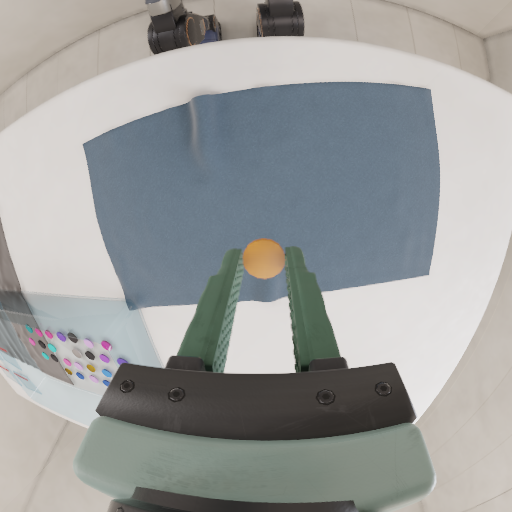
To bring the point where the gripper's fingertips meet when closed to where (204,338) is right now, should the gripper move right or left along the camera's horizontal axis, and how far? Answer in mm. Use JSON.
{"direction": "left", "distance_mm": 25}

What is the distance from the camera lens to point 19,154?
262mm

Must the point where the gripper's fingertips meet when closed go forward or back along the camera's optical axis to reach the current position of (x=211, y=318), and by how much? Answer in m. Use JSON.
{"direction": "back", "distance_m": 0.071}

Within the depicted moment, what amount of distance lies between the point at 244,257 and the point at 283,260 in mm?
26

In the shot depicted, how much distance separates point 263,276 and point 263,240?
0.027 metres

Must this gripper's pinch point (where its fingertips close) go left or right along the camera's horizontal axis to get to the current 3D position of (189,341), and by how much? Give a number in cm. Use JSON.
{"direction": "left", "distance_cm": 3.0}

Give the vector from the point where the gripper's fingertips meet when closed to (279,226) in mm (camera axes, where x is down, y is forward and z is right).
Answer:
(-38, 134, 24)

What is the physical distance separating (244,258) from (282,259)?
26 mm

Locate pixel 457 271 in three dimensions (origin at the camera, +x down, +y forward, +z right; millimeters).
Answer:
(26, 316, 339)

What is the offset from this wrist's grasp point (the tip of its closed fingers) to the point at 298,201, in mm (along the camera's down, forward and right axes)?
(-68, 120, 46)

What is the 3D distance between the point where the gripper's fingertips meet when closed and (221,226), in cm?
15.2

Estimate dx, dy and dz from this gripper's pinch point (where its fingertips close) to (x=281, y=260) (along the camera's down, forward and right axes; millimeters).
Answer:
(1, -4, 12)

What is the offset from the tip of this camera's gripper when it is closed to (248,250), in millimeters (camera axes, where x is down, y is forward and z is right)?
(-5, -5, -10)

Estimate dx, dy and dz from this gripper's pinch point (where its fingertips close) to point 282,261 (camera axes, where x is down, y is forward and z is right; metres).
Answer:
(0.002, -0.003, 0.012)

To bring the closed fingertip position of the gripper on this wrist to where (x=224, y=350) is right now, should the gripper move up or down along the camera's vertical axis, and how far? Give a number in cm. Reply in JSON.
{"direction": "down", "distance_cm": 3.6}

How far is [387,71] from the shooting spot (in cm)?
21.0

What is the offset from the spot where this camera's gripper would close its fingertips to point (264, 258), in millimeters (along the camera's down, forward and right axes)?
(0, -4, 0)

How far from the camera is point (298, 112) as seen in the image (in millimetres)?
244

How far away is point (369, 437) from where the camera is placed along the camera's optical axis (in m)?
0.038

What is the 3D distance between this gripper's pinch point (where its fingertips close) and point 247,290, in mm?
183
